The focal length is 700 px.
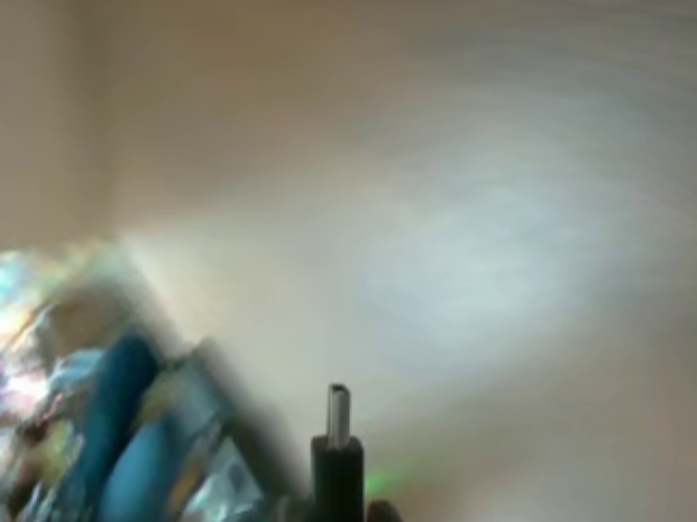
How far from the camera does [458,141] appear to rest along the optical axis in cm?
23.8

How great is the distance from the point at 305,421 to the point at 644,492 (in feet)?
0.87

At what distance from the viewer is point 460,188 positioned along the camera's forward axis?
243mm

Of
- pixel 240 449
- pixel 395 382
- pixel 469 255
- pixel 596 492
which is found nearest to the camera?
pixel 596 492

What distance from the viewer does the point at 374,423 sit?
35.3 centimetres

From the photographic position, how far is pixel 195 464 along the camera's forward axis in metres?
0.54

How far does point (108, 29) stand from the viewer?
2.045ft

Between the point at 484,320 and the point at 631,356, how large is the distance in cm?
6.3

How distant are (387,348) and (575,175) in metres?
0.15

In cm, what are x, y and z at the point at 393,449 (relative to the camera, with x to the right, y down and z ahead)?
(2.2, 9.2, 34.0)

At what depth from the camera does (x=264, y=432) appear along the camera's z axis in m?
0.52

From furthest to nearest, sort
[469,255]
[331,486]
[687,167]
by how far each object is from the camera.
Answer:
[469,255], [687,167], [331,486]

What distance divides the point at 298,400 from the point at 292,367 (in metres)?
0.02

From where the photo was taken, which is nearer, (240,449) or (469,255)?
(469,255)

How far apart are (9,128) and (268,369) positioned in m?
0.49

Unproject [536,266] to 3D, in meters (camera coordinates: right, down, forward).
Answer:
(0.059, 0.002, 0.220)

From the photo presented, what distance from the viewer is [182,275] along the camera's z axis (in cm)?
61.6

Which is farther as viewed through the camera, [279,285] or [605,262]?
[279,285]

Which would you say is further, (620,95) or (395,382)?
(395,382)

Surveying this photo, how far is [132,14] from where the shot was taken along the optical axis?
1.783ft

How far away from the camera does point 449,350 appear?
27.5 cm

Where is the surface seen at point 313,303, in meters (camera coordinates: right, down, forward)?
(-0.019, 0.023, 0.381)

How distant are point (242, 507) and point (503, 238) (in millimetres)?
333
